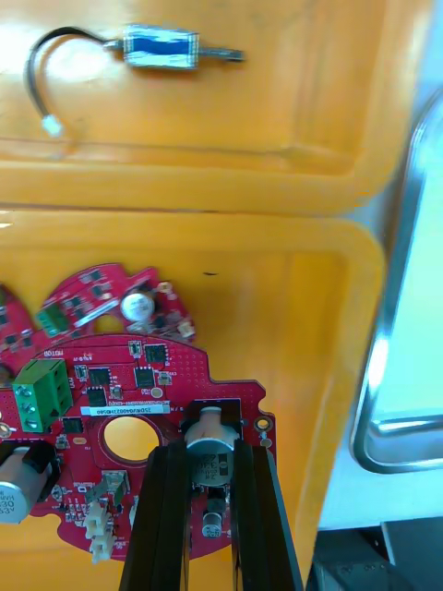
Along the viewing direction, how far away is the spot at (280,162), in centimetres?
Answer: 19.1cm
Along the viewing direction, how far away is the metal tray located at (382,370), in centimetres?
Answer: 24.7cm
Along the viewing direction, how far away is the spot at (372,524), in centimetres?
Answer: 33.0cm
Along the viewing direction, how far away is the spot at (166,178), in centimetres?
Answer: 12.9cm
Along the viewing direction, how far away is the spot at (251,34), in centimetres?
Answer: 17.0cm
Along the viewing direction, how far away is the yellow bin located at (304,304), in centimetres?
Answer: 20.5cm
